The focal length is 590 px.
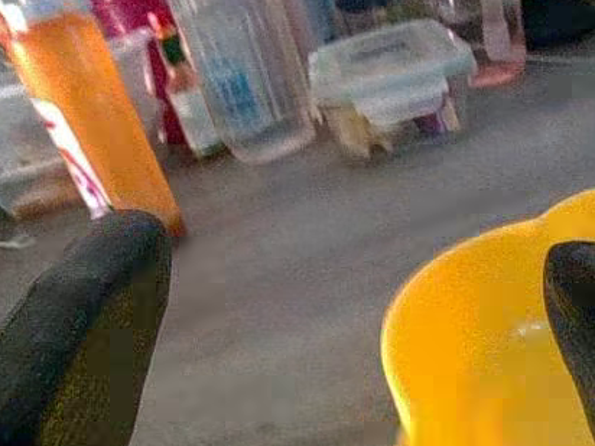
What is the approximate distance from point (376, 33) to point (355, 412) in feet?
1.146

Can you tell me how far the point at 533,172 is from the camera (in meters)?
0.338

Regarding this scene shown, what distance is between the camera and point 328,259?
0.320 meters

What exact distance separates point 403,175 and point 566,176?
4.00 inches

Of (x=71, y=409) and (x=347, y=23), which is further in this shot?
(x=347, y=23)

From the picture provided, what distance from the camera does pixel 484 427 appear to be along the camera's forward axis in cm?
17.8

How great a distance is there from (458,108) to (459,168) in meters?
0.056

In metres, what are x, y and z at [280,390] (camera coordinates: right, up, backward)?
(-0.006, -0.069, -0.244)

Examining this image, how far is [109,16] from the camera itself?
1.790ft

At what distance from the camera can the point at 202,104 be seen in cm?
48.4

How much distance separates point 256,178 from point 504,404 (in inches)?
11.65

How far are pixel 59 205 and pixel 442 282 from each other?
15.91 inches

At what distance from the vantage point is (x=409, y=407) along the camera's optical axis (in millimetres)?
166

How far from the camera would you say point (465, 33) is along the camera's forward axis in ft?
1.556

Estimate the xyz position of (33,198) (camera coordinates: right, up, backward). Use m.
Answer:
(-0.224, 0.021, -0.512)

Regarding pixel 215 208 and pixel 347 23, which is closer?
pixel 215 208

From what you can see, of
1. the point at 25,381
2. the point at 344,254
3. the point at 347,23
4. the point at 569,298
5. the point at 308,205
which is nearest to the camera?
the point at 25,381

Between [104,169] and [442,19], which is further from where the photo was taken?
[442,19]

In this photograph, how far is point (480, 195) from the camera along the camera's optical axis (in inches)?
13.08

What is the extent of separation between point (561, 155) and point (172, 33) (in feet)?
1.011

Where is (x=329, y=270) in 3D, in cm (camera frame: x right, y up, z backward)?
(1.8, -2.5, -31.0)

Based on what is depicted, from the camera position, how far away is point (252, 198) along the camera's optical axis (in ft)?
1.376

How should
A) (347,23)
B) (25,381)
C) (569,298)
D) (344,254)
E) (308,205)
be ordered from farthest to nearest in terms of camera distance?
(347,23)
(308,205)
(344,254)
(569,298)
(25,381)
